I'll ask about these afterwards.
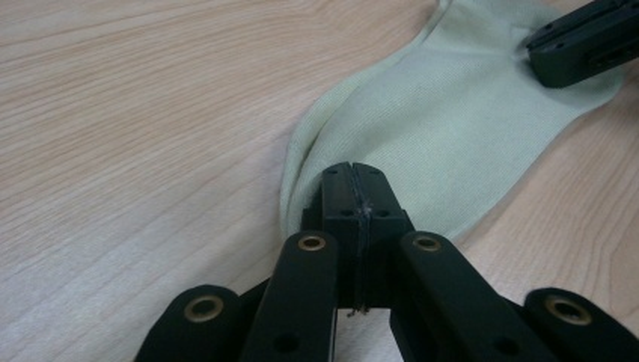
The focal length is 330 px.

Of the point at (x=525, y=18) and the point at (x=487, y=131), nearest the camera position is the point at (x=487, y=131).
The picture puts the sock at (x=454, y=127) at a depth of 13 cm.
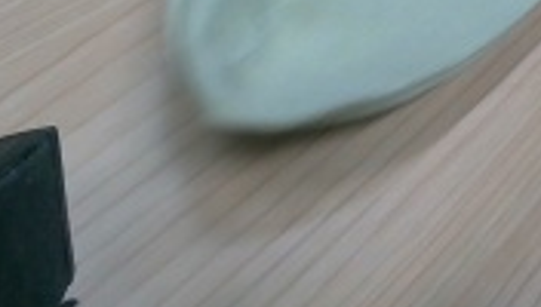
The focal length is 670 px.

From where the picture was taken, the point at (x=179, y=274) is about 13 cm away.
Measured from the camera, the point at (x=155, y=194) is 14 cm away.
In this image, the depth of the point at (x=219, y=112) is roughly 14 cm.
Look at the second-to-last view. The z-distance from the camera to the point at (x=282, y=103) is 13 cm.
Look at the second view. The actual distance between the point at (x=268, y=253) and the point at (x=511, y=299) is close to 5 cm.
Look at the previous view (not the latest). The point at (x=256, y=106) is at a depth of 13 cm.
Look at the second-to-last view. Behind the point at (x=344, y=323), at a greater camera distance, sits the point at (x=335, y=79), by 5 cm.
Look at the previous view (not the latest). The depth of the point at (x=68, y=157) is 11 cm.
